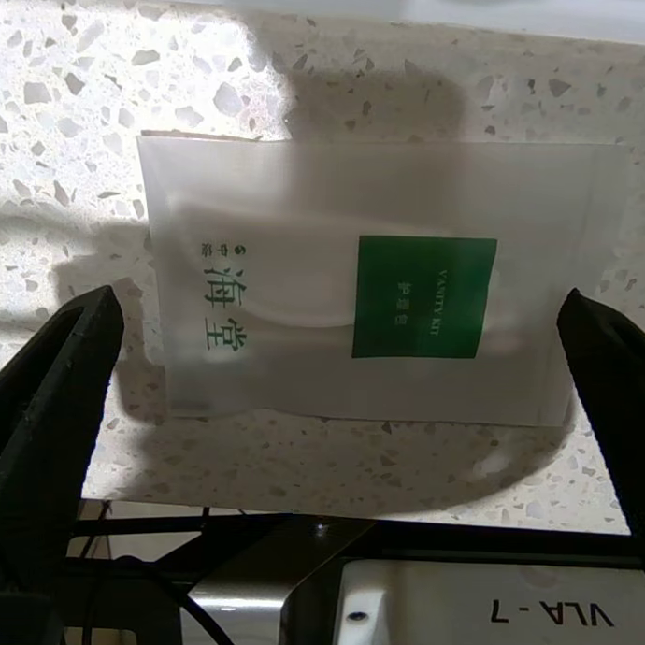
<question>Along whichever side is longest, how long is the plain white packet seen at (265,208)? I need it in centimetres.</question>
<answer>9.7 cm</answer>
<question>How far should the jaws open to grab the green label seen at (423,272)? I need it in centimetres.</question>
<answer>2.9 cm</answer>
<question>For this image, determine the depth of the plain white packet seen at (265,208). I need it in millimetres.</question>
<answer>125 mm</answer>
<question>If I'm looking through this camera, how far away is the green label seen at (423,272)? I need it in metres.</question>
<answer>0.132 m</answer>
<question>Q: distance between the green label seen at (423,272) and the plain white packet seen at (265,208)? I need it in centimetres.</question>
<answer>3.7 cm</answer>
